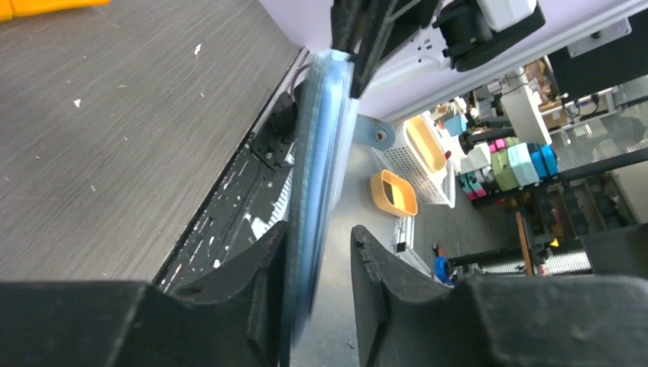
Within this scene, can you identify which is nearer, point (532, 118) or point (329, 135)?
point (329, 135)

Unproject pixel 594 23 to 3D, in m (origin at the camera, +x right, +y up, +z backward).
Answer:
(0.542, 0.325, -0.655)

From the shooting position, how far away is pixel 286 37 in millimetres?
799

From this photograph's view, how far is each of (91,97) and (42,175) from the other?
115 millimetres

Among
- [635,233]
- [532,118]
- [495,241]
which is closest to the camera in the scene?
[532,118]

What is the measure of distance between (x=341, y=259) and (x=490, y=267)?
3849mm

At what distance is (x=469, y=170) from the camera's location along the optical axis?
4937mm

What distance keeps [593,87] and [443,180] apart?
1.565ft

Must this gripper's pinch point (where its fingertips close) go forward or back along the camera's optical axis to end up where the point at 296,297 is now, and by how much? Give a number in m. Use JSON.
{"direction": "back", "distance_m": 0.049}

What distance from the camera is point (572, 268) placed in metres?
3.79

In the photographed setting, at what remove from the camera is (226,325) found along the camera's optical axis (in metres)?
0.05

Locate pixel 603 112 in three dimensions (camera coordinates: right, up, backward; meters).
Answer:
(4.034, 1.051, -4.708)

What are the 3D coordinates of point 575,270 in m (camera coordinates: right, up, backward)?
(2.901, -0.976, -3.768)

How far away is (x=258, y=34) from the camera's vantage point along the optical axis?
0.72m

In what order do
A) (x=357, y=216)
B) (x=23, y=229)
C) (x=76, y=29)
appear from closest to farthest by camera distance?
(x=23, y=229), (x=76, y=29), (x=357, y=216)

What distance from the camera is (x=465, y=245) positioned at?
14.612ft

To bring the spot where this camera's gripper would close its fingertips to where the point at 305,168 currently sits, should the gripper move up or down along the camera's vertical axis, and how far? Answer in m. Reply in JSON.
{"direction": "up", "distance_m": 0.022}

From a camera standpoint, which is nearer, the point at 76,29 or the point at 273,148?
the point at 76,29

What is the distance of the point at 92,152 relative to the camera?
0.38 meters

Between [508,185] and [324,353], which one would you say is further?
[508,185]

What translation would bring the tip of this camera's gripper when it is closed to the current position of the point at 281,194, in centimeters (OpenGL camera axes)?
(-7.5, 0.1, -45.8)

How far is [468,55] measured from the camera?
478 mm

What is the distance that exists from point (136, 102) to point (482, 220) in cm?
604.2

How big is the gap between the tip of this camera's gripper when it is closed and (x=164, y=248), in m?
0.34

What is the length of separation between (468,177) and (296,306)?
5.49 m

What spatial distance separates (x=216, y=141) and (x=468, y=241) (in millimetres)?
4683

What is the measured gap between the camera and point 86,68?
15.98 inches
